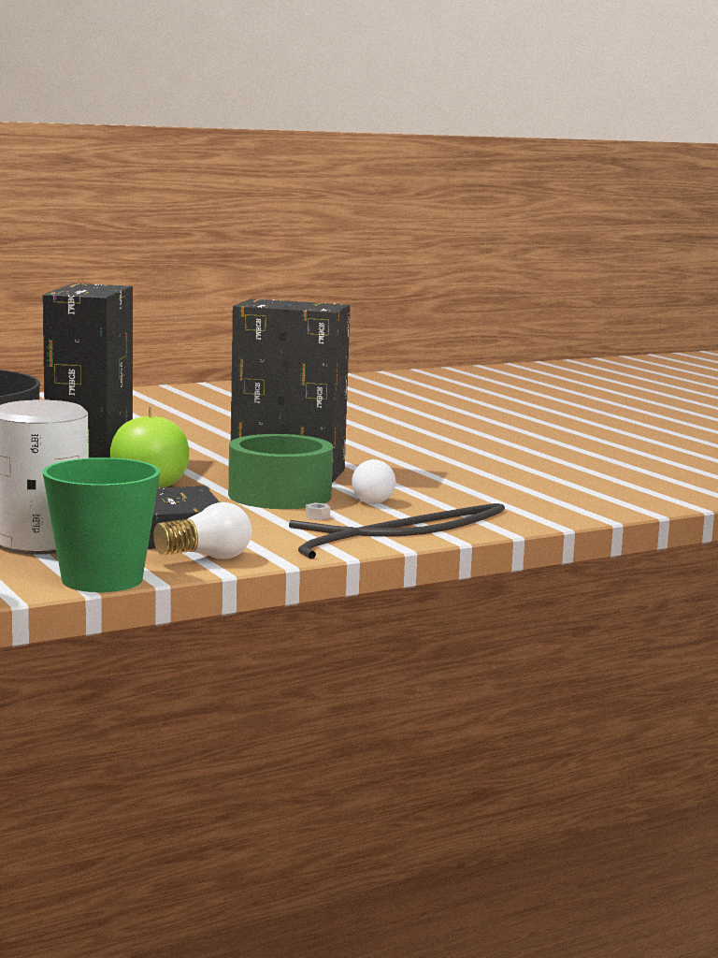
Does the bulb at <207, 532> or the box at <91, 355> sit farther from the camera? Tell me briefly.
That would be the box.

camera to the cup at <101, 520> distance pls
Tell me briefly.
It's roughly 1.05 meters from the lens.

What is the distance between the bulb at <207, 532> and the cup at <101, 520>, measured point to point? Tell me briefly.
About 0.11 meters, straight-line.

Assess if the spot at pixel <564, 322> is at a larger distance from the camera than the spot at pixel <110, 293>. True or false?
true

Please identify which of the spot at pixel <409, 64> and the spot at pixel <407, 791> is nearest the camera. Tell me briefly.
the spot at pixel <407, 791>

